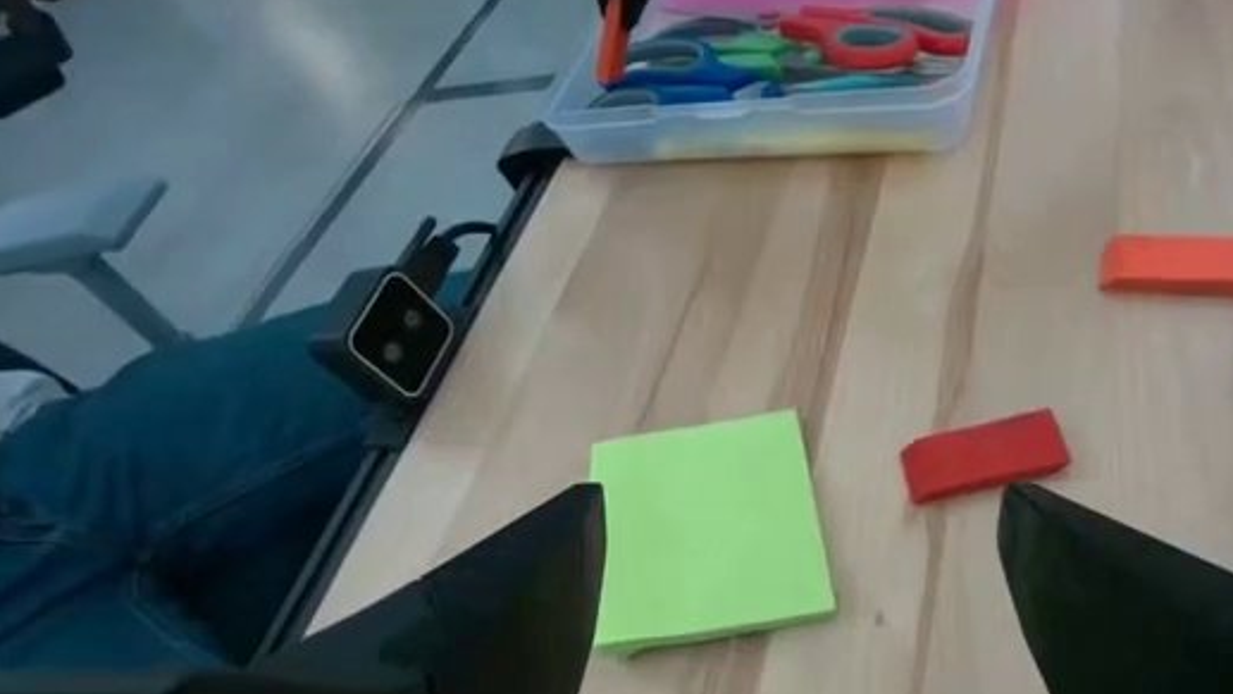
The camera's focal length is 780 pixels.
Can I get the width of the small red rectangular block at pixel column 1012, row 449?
1.9 cm, roughly.
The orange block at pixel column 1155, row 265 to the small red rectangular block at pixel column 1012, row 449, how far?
Roughly 8.7 cm.
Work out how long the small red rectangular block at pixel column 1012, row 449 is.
Around 5.0 cm, longest side.
